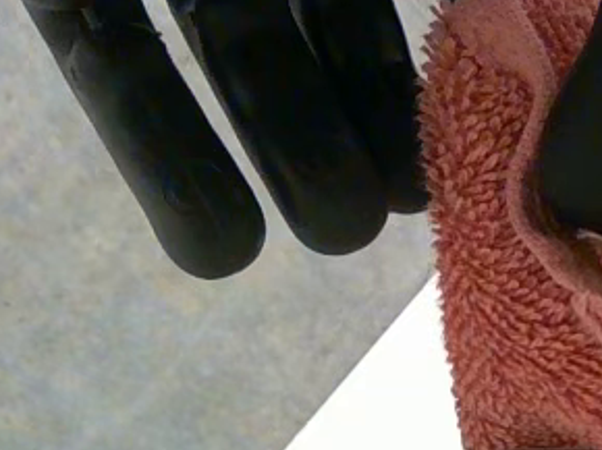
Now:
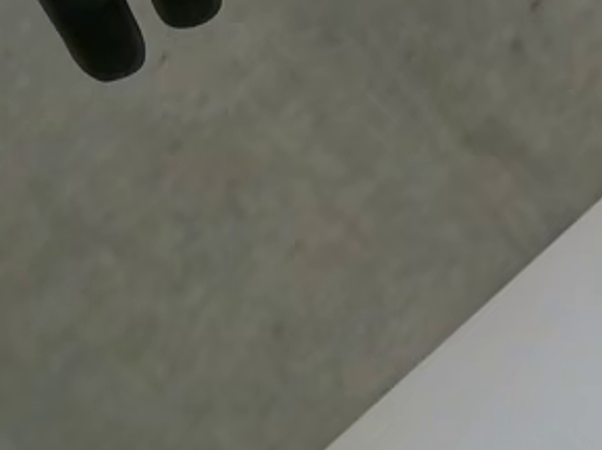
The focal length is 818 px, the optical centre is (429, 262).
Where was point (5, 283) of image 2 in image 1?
[43, 222]
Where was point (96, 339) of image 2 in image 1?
[142, 266]
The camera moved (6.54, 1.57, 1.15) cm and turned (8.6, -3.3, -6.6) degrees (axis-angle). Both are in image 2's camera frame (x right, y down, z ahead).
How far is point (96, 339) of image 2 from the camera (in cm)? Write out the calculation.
Match in image 1: (142, 266)
Lens distortion: small
With the camera's turn undone = (142, 266) rotated by (-8.6, 3.3, 6.6) degrees = (186, 358)
Parallax in x = 186 - 96 = 90 px
Pixels from centre = 186 - 429 = -243 px
Depth = (focal length * move right - pixels from centre * move ahead) / parallax = (818 * 6.54 - (-243) * 1.15) / 90 = (5349.72 - (-279.45)) / 90 = 5629.17 / 90 = 62.5 cm
